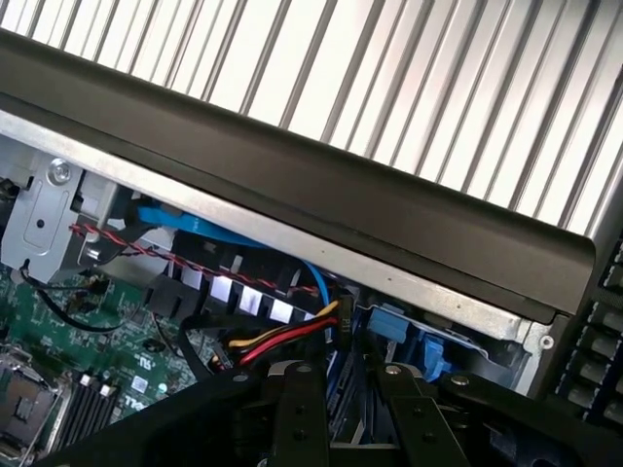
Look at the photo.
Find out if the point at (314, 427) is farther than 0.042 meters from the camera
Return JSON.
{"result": true}
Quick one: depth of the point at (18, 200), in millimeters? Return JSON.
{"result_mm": 260}
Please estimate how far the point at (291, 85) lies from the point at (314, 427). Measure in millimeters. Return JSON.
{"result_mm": 319}
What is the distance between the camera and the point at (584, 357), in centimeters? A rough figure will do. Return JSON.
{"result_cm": 27}
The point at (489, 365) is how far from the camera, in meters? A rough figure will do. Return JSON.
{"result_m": 0.18}
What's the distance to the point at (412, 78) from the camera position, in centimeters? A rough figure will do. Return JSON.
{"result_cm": 33}
